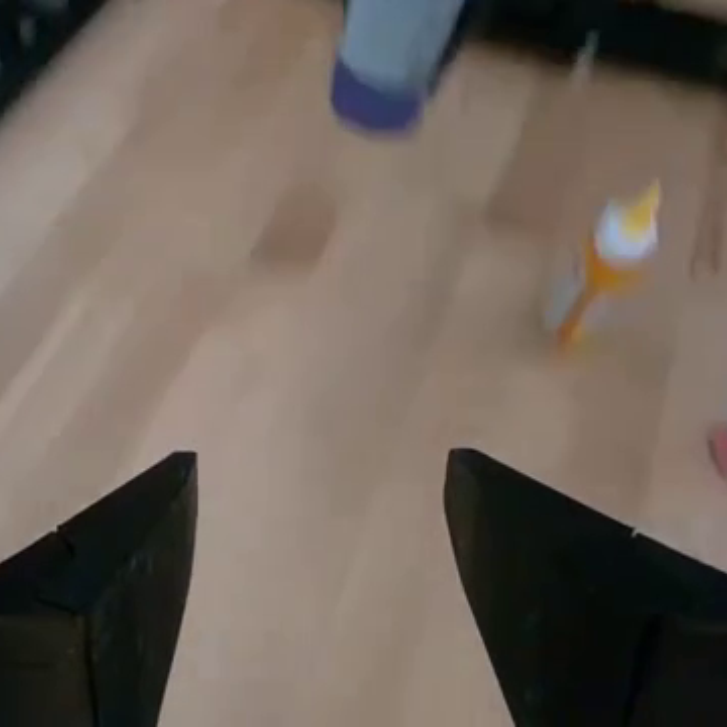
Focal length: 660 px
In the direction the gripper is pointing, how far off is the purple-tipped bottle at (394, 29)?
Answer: Roughly 0.143 meters.
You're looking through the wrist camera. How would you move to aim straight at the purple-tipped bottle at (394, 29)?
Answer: Translate 0.031 meters to the right and 0.088 meters up.
